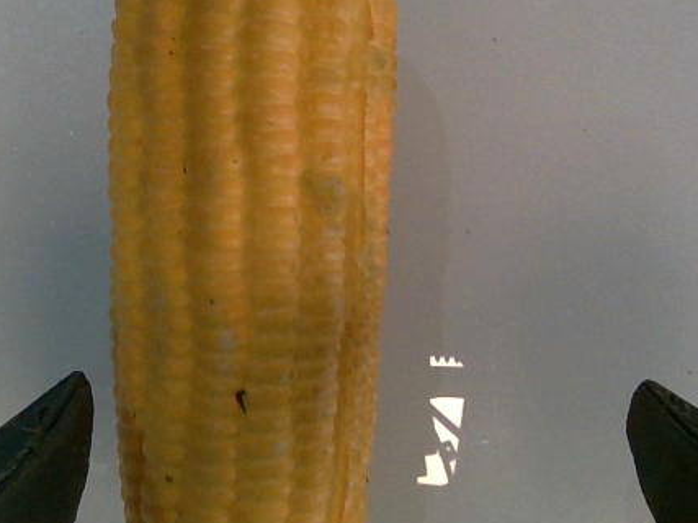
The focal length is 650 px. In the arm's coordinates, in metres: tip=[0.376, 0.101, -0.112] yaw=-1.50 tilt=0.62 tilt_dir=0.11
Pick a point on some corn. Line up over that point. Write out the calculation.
Corn: pixel (249, 263)
Where the gripper would land: (355, 397)
Gap right in the picture ≈ -0.017 m
Gap up in the picture ≈ 0.020 m
Picture right, in the arm's axes = (cos(yaw), sin(yaw)) = (cos(-1.50), sin(-1.50)) = (0.071, -0.997)
Picture up, in the arm's axes = (-sin(yaw), cos(yaw)) = (0.997, 0.071)
Move = gap right * picture right + gap up * picture up = -0.017 * (0.071, -0.997) + 0.020 * (0.997, 0.071) = (0.019, 0.018) m
Goal = tip + move = (0.376, 0.101) + (0.019, 0.018) = (0.395, 0.119) m
Distance to move = sqrt(0.019^2 + 0.018^2) = 0.026 m
Lined up to begin with (within 0.02 m)? 0.026 >= 0.02, so no
